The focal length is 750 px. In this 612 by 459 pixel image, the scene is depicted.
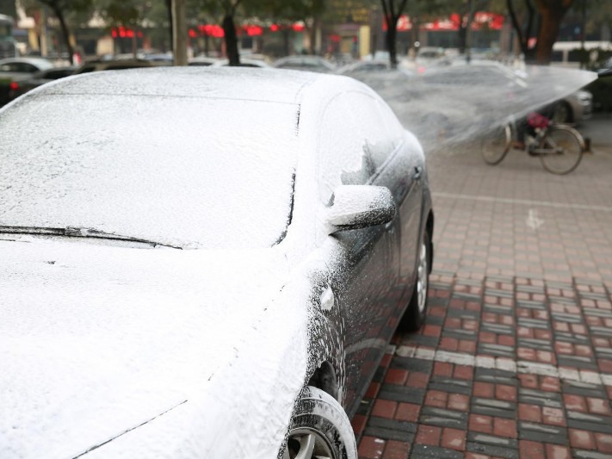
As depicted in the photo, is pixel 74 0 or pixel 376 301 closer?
pixel 376 301

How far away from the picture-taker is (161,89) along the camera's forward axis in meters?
3.42

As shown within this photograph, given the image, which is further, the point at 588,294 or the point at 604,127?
the point at 604,127

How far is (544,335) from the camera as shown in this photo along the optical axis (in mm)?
5007

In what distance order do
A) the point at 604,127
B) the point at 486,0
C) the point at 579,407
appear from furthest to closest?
the point at 486,0 → the point at 604,127 → the point at 579,407

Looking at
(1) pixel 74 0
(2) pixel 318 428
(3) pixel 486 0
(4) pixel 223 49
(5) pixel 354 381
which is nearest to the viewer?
(2) pixel 318 428

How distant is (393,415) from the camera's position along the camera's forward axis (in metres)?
3.83

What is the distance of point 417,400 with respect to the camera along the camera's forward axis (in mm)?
4001

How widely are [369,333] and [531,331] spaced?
219cm

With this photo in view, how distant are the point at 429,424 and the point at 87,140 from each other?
2.13m

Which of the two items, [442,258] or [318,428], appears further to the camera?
[442,258]

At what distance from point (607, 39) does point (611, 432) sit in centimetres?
5971

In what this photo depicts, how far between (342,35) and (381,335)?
74033 mm

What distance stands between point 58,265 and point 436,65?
22.2 meters

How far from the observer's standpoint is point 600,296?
19.1ft

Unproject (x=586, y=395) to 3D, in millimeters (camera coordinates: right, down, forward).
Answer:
(1550, 918, 4129)

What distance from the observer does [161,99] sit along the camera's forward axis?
3.32m

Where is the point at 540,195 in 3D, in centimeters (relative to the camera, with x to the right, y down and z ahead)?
(315, -45, 1005)

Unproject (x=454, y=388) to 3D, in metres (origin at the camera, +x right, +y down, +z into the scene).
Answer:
(0.83, 0.89, 4.17)

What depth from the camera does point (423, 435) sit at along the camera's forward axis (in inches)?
143

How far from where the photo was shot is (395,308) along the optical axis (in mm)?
3960

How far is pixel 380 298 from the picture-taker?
3457mm

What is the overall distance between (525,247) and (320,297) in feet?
16.8
